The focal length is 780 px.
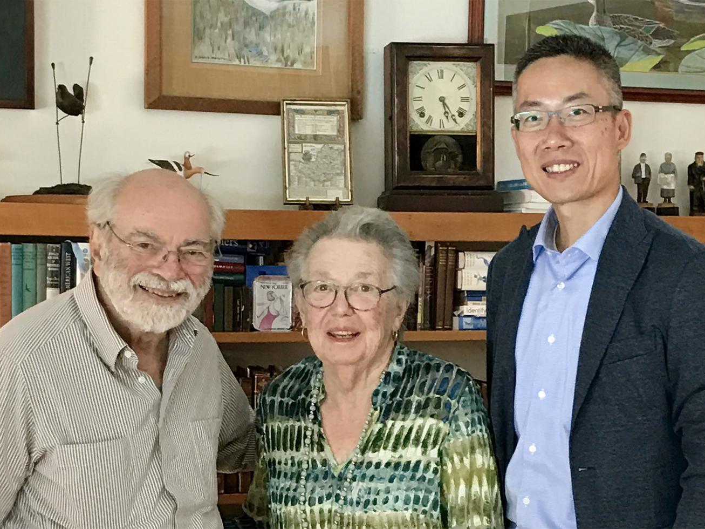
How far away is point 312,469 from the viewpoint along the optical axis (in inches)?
64.5

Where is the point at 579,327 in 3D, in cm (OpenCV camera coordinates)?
(43, 12, 147)

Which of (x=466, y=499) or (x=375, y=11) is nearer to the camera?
(x=466, y=499)

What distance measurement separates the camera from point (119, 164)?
2420 mm

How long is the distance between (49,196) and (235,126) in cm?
65

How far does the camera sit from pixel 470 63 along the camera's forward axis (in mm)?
2490

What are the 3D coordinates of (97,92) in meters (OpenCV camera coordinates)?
(-0.79, -0.53, 2.40)

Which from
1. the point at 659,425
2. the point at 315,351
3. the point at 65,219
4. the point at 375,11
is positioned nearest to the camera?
the point at 659,425

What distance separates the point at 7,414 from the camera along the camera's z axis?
142cm

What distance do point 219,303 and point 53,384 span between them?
824 mm

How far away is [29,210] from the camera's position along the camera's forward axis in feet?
6.71

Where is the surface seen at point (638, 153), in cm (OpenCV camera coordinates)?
(103, -40, 279)

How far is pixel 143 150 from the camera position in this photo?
2437 millimetres

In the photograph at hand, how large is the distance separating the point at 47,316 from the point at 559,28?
199 cm

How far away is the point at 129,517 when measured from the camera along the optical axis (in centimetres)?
150

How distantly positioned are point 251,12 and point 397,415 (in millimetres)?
1471

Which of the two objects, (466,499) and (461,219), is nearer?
(466,499)

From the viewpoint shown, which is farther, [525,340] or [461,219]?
[461,219]

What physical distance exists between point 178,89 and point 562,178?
1.40 m

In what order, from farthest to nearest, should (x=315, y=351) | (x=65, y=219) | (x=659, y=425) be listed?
(x=65, y=219)
(x=315, y=351)
(x=659, y=425)

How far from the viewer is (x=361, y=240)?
1.66m

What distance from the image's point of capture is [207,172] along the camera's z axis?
2.48 meters

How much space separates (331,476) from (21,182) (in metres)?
1.39
